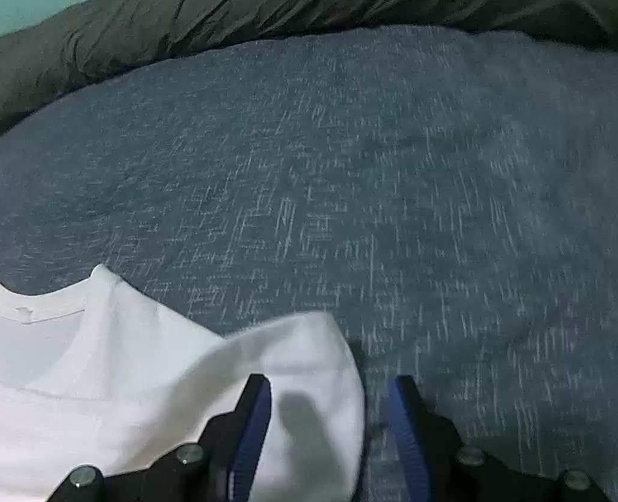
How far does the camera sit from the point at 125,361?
18.8cm

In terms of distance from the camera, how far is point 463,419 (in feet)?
0.48

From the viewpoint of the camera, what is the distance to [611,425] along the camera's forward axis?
12.2cm

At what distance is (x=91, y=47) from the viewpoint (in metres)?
0.54

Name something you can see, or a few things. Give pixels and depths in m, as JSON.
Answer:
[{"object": "shirt", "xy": [33, 419], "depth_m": 0.166}]

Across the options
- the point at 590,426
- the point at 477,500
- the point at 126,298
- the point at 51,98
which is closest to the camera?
the point at 477,500

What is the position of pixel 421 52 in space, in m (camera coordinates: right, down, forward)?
(0.144, -0.269, 0.425)

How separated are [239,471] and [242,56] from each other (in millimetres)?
571

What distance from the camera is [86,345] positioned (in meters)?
0.20

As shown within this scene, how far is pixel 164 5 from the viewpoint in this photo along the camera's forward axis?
1.657 feet

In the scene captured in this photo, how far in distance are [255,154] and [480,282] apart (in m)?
0.22

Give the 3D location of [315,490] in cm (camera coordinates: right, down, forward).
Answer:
(0.2, 9.9, 13.1)

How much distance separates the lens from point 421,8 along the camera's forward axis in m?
0.45

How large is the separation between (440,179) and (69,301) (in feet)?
0.95

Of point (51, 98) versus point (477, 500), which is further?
point (51, 98)

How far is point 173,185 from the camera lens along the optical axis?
1.030ft

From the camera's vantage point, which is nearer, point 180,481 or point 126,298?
point 180,481

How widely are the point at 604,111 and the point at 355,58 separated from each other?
31.2cm
